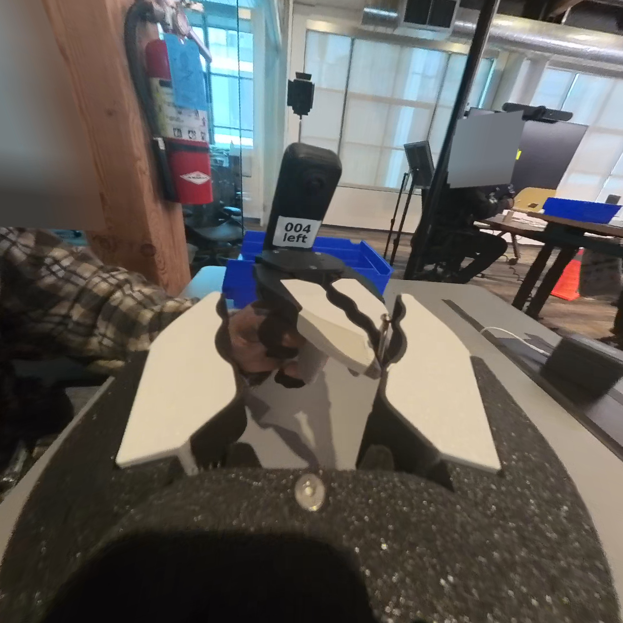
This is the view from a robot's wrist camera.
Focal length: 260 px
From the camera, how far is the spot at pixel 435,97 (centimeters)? 421.6
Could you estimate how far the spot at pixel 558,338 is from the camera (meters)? 0.518
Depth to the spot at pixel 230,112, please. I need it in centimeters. 399.3
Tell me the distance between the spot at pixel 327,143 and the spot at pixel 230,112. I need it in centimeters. 158.2
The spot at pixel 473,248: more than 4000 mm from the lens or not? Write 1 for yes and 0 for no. 0
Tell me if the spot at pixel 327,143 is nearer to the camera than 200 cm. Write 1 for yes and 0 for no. 0
